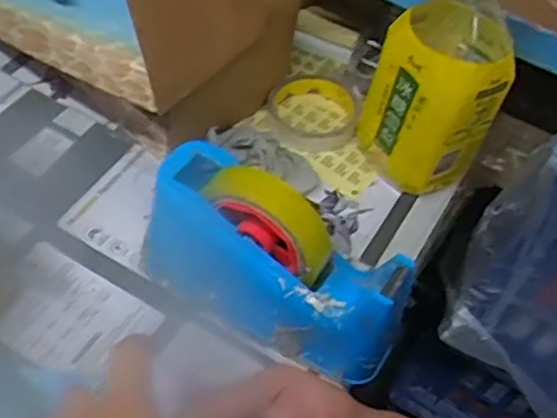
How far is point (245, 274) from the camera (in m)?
0.45
